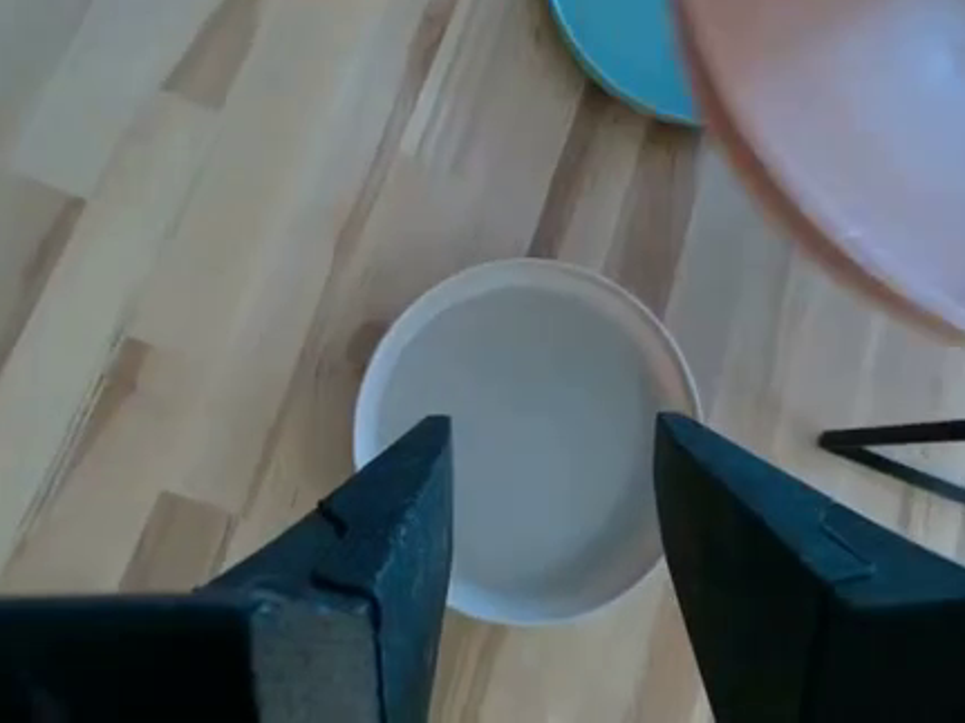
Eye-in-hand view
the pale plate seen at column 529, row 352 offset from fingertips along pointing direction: 0.273 m
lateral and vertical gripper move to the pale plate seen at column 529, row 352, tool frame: 0.010 m to the right and 0.101 m down
